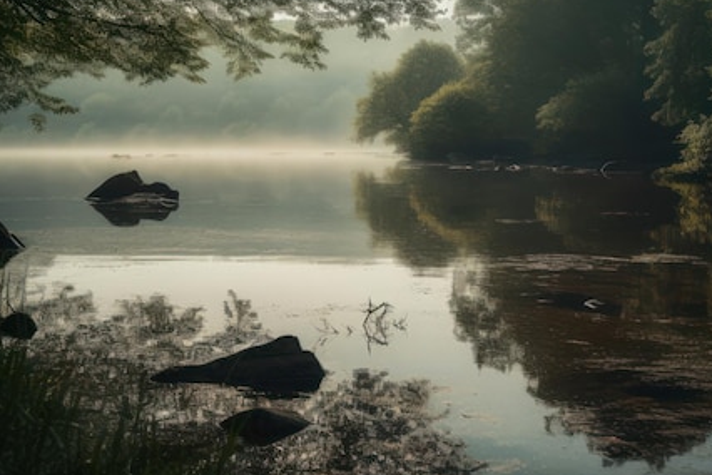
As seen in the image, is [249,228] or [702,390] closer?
[702,390]

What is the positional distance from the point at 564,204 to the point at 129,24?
1986 centimetres

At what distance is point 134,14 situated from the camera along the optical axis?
14.2m

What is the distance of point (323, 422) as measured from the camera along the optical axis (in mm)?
7573

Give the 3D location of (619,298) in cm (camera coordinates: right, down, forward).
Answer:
(432, 100, 1303)

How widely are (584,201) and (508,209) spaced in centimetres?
470

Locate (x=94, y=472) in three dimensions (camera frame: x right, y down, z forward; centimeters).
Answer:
(-142, 128, 440)

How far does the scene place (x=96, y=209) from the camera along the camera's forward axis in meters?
29.1

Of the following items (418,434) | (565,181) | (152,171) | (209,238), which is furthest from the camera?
(152,171)

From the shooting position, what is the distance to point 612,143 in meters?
59.1

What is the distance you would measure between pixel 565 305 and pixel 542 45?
197 ft

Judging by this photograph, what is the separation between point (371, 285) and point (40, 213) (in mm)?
17120

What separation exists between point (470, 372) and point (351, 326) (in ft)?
8.45

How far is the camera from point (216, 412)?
769cm

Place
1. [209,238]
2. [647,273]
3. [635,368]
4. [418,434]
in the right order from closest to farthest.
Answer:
[418,434], [635,368], [647,273], [209,238]

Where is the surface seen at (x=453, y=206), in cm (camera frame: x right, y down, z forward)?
(368, -117, 2965)

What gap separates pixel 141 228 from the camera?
76.8ft

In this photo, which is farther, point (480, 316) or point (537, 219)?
point (537, 219)

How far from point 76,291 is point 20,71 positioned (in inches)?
208

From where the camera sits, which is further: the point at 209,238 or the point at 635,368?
the point at 209,238

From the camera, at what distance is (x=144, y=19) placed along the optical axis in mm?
14748

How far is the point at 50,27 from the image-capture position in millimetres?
14304

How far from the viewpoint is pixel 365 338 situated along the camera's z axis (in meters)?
10.8
